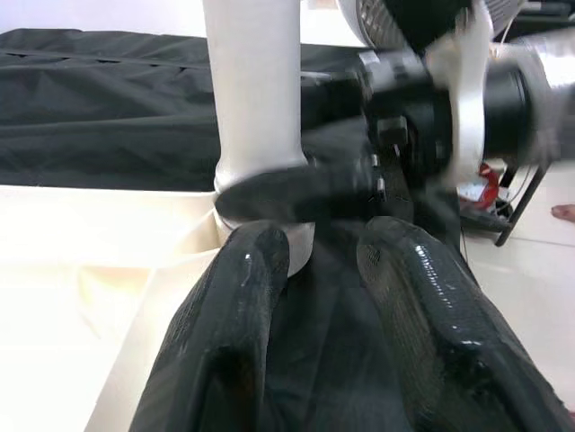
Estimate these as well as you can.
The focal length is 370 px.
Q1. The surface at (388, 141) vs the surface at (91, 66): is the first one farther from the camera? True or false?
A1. False

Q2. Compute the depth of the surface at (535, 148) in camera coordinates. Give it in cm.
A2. 15.3 centimeters

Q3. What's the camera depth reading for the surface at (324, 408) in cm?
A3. 15.8 centimeters

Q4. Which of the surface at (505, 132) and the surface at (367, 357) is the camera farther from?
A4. The surface at (367, 357)

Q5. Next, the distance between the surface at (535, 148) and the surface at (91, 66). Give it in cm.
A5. 43.4 centimeters

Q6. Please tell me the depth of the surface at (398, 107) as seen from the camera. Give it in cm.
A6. 15.5 centimeters

